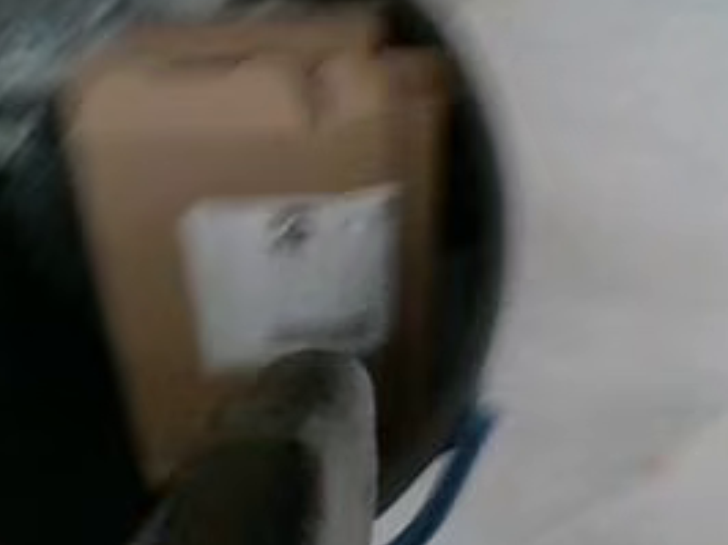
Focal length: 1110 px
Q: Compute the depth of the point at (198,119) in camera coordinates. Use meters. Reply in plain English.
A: From where the picture was taken, the point at (198,119) is about 0.479 m away.
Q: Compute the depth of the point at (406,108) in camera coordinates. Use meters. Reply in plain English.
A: From where the picture was taken, the point at (406,108) is about 0.466 m away.
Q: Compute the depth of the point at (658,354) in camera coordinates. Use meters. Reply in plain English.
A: From where the picture was taken, the point at (658,354) is about 0.667 m away.
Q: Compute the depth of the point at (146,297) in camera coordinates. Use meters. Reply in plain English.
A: From where the picture was taken, the point at (146,297) is about 0.535 m away.
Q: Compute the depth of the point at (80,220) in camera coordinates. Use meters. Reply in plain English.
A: From where the picture was taken, the point at (80,220) is about 0.601 m away.
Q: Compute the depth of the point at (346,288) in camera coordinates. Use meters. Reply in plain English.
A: From where the picture was taken, the point at (346,288) is about 0.523 m away.
